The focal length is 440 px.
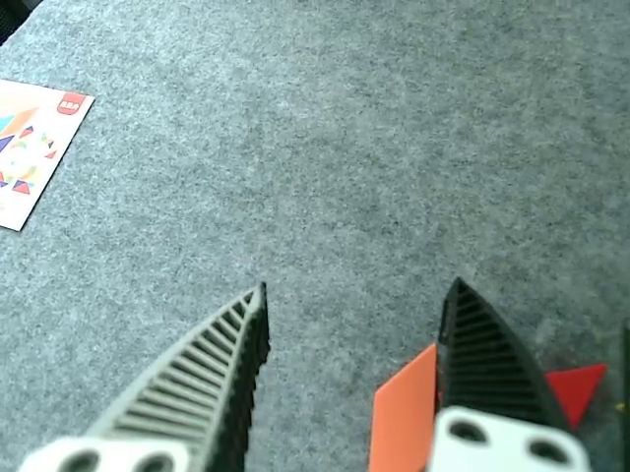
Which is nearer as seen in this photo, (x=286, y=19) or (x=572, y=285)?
(x=572, y=285)

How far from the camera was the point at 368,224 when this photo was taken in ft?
0.76

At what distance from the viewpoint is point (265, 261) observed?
23.4cm

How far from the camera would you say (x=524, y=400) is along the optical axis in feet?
0.27

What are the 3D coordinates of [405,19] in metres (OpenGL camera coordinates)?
(0.057, 0.136, -0.277)

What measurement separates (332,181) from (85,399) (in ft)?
0.55

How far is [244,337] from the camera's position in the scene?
10.2cm

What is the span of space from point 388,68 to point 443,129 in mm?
54

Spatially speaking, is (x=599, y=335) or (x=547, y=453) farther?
(x=599, y=335)

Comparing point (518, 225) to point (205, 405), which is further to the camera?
point (518, 225)

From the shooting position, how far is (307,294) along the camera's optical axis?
224mm

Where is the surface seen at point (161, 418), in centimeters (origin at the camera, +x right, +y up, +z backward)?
(-2.8, -3.3, -8.1)

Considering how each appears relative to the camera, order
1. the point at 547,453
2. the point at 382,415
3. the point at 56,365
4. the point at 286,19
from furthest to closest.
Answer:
the point at 286,19, the point at 56,365, the point at 382,415, the point at 547,453

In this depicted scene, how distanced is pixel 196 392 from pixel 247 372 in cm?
1.5

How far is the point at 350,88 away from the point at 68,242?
0.618ft

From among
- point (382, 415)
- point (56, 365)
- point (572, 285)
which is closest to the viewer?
point (382, 415)

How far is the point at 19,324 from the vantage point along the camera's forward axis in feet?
0.80

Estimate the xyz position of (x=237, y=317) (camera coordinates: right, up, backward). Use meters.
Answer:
(-0.019, -0.020, -0.109)

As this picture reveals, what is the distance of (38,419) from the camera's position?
0.22 metres

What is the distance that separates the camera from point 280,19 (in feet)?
0.97

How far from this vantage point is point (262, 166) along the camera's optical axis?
0.841 ft

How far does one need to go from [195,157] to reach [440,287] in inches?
6.28

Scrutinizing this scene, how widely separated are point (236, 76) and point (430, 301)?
18.5cm
